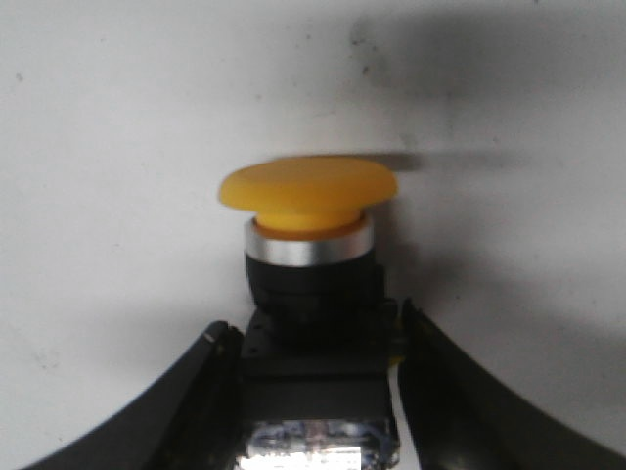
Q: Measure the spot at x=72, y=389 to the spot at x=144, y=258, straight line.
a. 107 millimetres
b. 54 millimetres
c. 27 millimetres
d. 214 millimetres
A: b
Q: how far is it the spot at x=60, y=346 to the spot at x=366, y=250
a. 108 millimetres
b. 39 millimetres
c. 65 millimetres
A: a
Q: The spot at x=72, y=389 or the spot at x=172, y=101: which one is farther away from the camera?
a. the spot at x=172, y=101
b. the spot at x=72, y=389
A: b
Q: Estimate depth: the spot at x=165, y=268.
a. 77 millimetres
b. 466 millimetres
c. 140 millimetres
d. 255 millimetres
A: c
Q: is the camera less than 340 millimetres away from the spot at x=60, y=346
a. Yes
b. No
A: a
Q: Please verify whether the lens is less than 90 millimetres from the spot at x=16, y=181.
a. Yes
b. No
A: b
